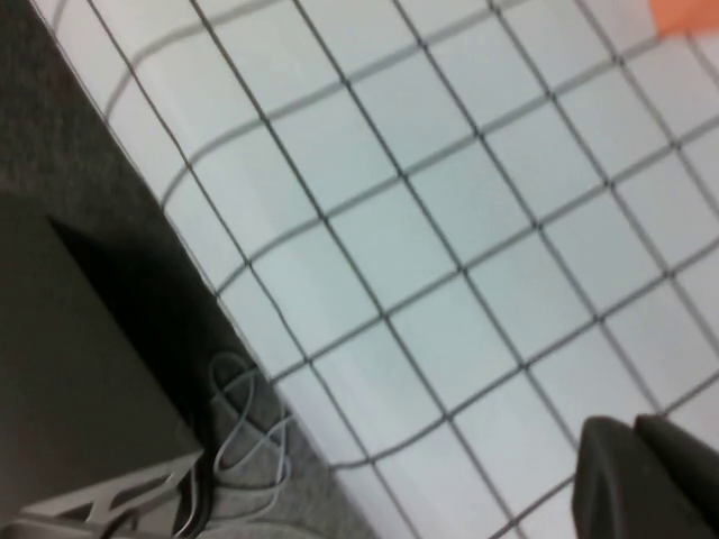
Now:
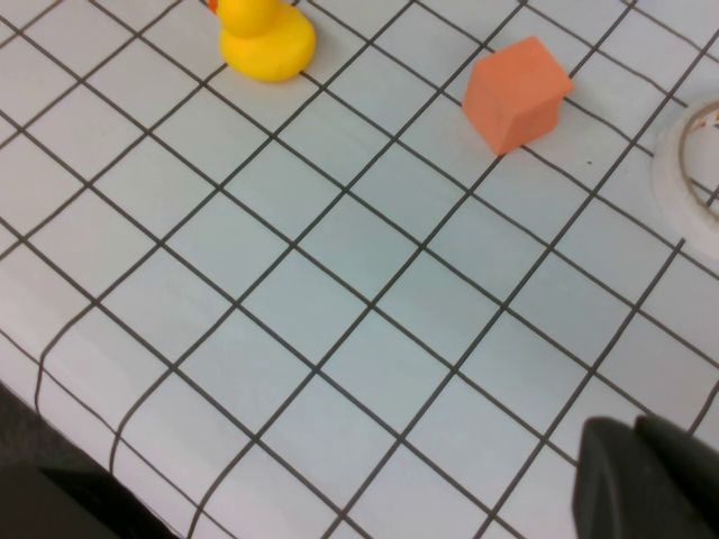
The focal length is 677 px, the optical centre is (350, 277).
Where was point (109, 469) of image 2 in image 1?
[165, 196]
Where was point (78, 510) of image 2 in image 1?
[67, 260]
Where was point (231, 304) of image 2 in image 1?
[340, 76]
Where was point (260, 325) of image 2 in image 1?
[362, 108]
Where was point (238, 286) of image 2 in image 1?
[352, 61]
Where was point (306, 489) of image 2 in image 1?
[357, 281]
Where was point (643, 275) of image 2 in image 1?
out of view
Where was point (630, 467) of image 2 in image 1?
on the gripper
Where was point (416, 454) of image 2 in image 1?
[472, 288]
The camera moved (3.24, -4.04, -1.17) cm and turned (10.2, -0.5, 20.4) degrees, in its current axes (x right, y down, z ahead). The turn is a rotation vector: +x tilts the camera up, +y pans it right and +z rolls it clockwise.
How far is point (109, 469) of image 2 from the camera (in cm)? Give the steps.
Match in image 1: (165, 196)
Lens distortion: small
Without the rotation = (165, 196) rotated by (-10.2, 0.5, -20.4) degrees = (175, 383)
Shift in y = 383 - 469 = -86 px
Pixels from centre = 383 - 277 = 106 px
Depth = (focal length · move down - pixels from centre · move ahead) / shift = (677 · (-4.04) - 106 · (-1.17)) / (-86) = (-2735.08 - (-124.02)) / (-86) = -2611.06 / (-86) = 30.4 cm
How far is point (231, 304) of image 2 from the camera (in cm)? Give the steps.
Match in image 1: (340, 76)
Lens distortion: small
Without the rotation = (340, 76) rotated by (-10.2, 0.5, -20.4) degrees = (300, 214)
Shift in y = 214 - 304 = -90 px
Pixels from centre = 214 - 277 = -63 px
Depth = (focal length · move down - pixels from centre · move ahead) / shift = (677 · (-4.04) - (-63) · (-1.17)) / (-90) = (-2735.08 - 73.71) / (-90) = -2808.79 / (-90) = 31.2 cm
